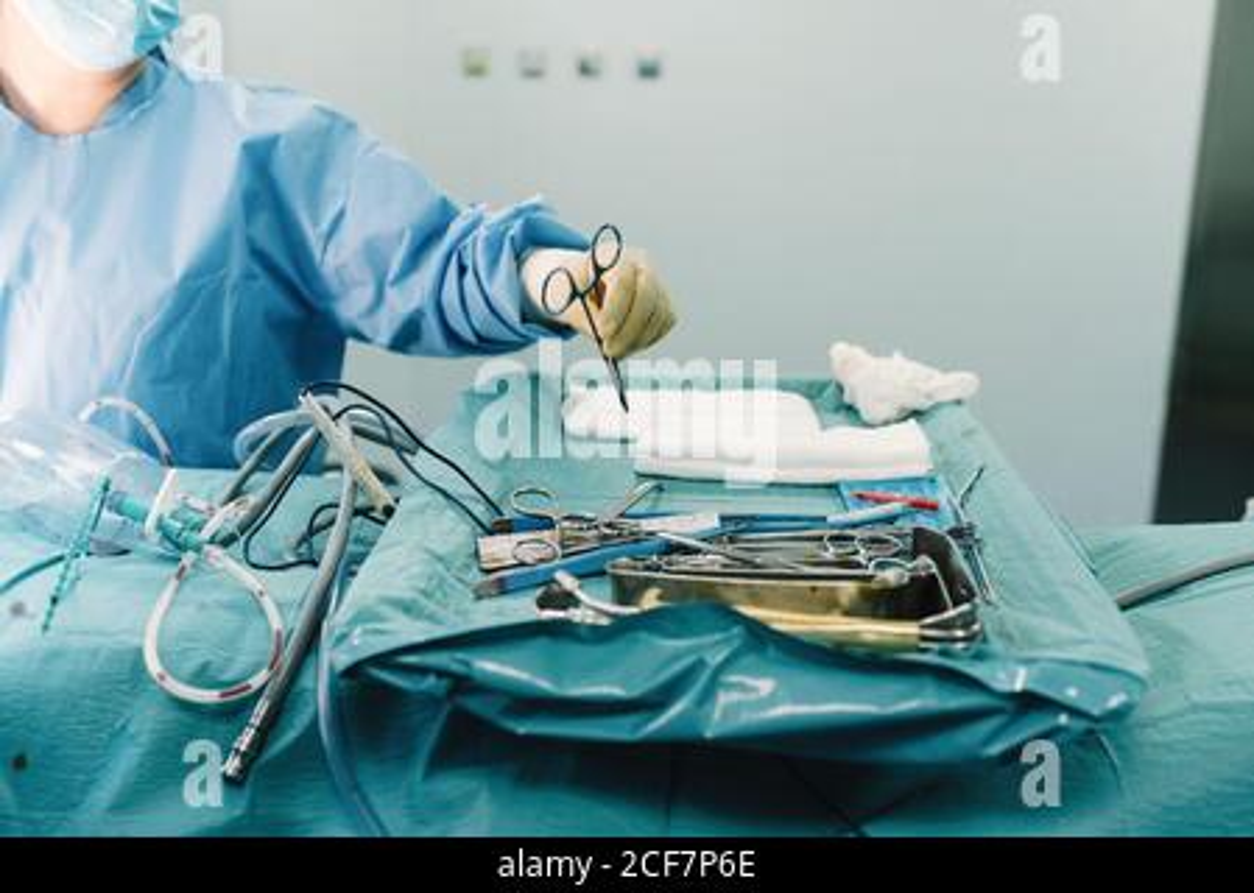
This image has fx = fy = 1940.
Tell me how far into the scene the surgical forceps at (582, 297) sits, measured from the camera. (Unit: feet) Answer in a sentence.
The surgical forceps at (582, 297) sit about 5.3 ft away.
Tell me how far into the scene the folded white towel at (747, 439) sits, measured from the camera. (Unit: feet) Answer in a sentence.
The folded white towel at (747, 439) sits about 5.6 ft away.
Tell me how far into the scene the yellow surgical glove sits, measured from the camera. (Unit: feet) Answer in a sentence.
The yellow surgical glove sits about 5.2 ft away.
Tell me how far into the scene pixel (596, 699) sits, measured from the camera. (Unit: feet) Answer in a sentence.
Pixel (596, 699) sits about 4.1 ft away.
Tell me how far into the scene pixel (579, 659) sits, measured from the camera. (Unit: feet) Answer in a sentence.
Pixel (579, 659) sits about 4.2 ft away.
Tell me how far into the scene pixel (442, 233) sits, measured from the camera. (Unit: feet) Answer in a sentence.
Pixel (442, 233) sits about 5.9 ft away.
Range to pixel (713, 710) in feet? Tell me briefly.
Somewhere near 4.1 ft.
